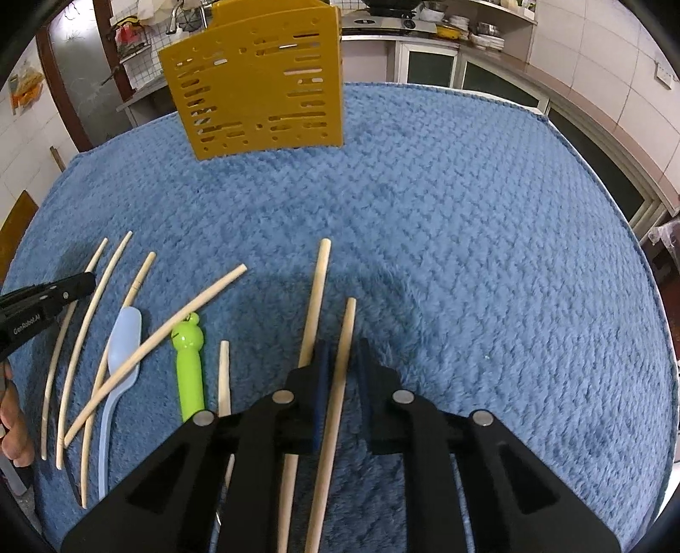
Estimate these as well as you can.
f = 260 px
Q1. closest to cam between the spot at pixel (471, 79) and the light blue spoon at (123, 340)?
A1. the light blue spoon at (123, 340)

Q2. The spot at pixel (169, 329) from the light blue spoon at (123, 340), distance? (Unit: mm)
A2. approx. 41 mm

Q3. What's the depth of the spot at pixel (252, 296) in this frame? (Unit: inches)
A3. approx. 5.6 in

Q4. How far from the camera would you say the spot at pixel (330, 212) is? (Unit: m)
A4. approx. 0.171 m

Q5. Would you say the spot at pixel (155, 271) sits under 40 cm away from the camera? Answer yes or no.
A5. yes

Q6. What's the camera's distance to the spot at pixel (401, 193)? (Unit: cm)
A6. approx. 17.9 cm

